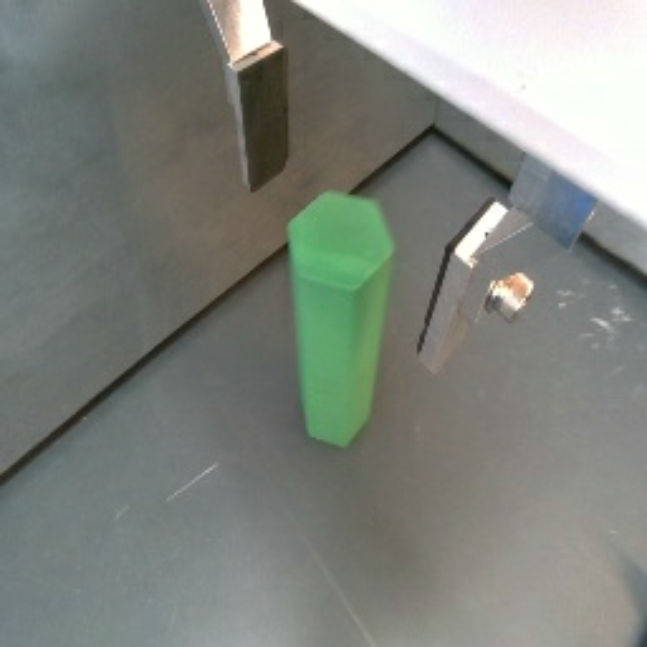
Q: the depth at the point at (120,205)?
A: 22.9 cm
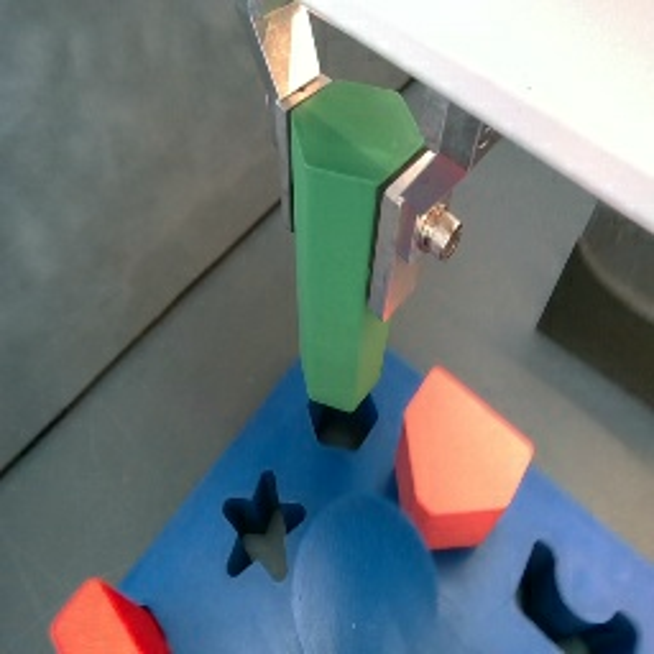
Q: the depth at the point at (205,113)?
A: 36.9 cm
